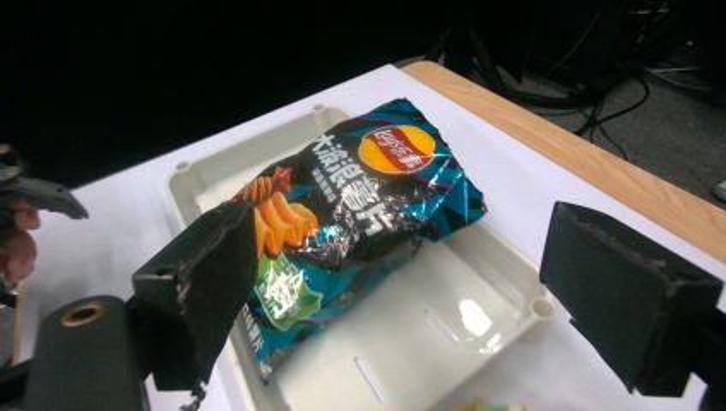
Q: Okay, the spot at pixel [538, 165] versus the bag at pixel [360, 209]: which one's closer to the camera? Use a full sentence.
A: Of the spot at pixel [538, 165] and the bag at pixel [360, 209], the camera is closer to the bag at pixel [360, 209].
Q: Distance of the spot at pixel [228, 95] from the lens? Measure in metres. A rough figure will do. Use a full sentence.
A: The camera is separated from the spot at pixel [228, 95] by 1.14 m.
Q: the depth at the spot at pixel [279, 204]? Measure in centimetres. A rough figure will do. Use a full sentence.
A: The spot at pixel [279, 204] has a depth from the camera of 28 cm.
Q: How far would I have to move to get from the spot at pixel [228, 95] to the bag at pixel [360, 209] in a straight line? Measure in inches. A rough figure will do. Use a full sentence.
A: From the spot at pixel [228, 95] to the bag at pixel [360, 209] it is 41 in.
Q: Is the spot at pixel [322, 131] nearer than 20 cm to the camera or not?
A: no
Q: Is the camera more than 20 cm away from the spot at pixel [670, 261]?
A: no
